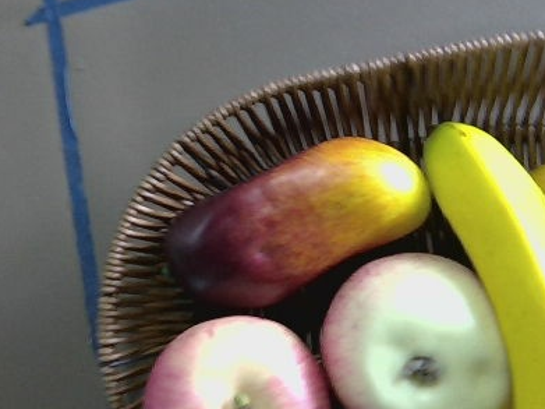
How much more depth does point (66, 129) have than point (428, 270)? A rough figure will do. About 10 cm.
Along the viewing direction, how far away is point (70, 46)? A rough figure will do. About 36 cm.
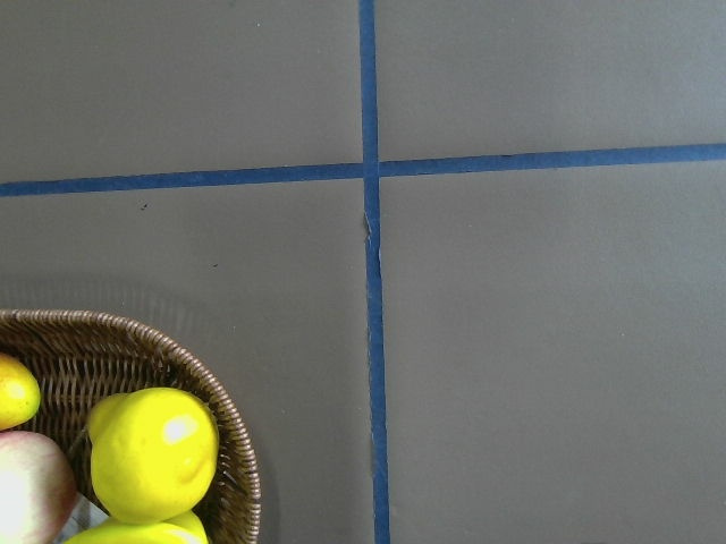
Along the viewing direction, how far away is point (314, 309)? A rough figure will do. About 36 cm.
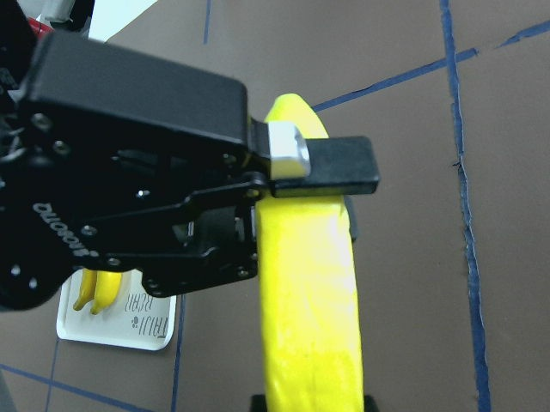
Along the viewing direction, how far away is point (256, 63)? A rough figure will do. About 60 cm.
